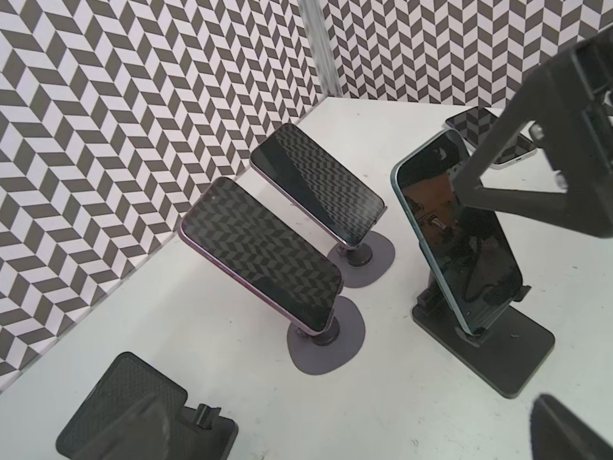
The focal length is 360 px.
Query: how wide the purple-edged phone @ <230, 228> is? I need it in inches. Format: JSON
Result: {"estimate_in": 2.6}
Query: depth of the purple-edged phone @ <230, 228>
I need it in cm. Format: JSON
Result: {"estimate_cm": 30.5}
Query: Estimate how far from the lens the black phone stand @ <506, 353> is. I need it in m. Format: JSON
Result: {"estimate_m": 0.320}
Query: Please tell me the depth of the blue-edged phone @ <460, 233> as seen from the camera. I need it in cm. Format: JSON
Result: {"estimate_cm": 28.3}
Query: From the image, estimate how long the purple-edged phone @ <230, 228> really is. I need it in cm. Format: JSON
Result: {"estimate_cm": 14.6}
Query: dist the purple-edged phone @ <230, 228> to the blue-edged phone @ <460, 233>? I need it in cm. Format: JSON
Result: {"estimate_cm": 18.4}
